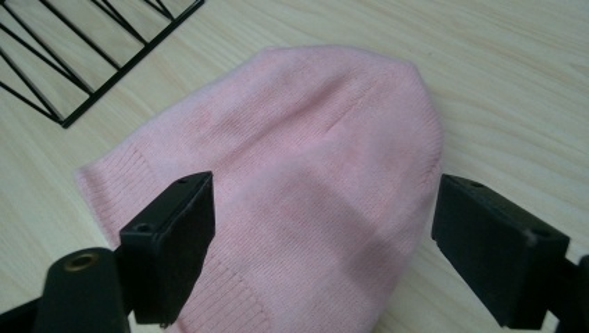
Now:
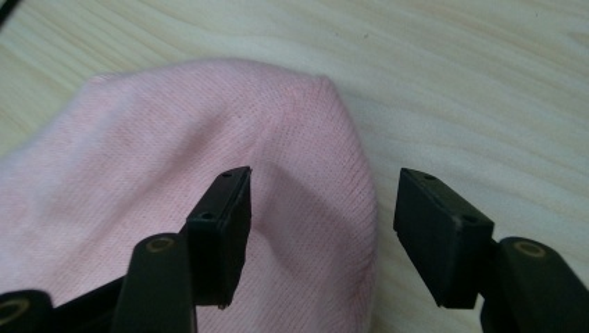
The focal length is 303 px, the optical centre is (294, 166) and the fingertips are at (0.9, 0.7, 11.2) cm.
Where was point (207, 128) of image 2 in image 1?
[335, 83]
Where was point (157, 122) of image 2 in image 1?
[307, 74]
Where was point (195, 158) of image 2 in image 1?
[322, 102]
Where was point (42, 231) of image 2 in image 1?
[211, 137]
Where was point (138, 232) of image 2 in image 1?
[269, 149]
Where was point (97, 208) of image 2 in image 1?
[254, 124]
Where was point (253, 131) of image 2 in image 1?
[364, 87]
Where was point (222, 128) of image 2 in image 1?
[344, 85]
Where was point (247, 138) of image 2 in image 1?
[359, 91]
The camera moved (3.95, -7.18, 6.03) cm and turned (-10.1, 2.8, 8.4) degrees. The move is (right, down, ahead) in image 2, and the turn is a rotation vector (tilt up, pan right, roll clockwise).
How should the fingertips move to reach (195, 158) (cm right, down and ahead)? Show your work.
Match in image 1: (322, 102)
Lens distortion: small
Corrected for the turn = (322, 102) rotated by (10.1, -2.8, -8.4) degrees = (294, 41)
Parallax in y = 41 - 158 = -117 px
Pixels from centre = 41 - 166 = -125 px
Depth = (focal length · move down - pixels from centre · move ahead) / parallax = (303 · (-7.18) - (-125) · 6.03) / (-117) = (-2175.54 - (-753.75)) / (-117) = -1421.79 / (-117) = 12.2 cm
Right of the camera = (x - centre x) · depth / focal length = (195 - 294) · 12.2 / 303 = -4.0 cm
Down from the camera = (y - centre y) · depth / focal length = (158 - 166) · 12.2 / 303 = -0.3 cm
From the fingertips = (right, down, depth) - fingertips = (-4.0, -0.3, 12.2) - (0.9, 0.7, 11.2) = (-4.9, -1.0, 1.0) cm
Would the fingertips close on that exact spot? maybe
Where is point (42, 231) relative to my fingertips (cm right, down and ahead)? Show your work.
Match in image 1: (211, 137)
Lens distortion: small
Corrected for the turn = (211, 137) rotated by (10.1, -2.8, -8.4) degrees = (185, 95)
Parallax in x = 185 - 42 = 143 px
Pixels from centre = 185 - 294 = -109 px
Depth = (focal length · move right - pixels from centre · move ahead) / parallax = (303 · 3.95 - (-109) · 6.03) / 143 = (1196.85 - (-657.27)) / 143 = 1854.12 / 143 = 13.0 cm
Right of the camera = (x - centre x) · depth / focal length = (42 - 294) · 13.0 / 303 = -10.8 cm
Down from the camera = (y - centre y) · depth / focal length = (231 - 166) · 13.0 / 303 = 2.8 cm
From the fingertips = (right, down, depth) - fingertips = (-10.8, 2.8, 13.0) - (0.9, 0.7, 11.2) = (-11.7, 2.1, 1.8) cm
Would the fingertips close on that exact spot? no
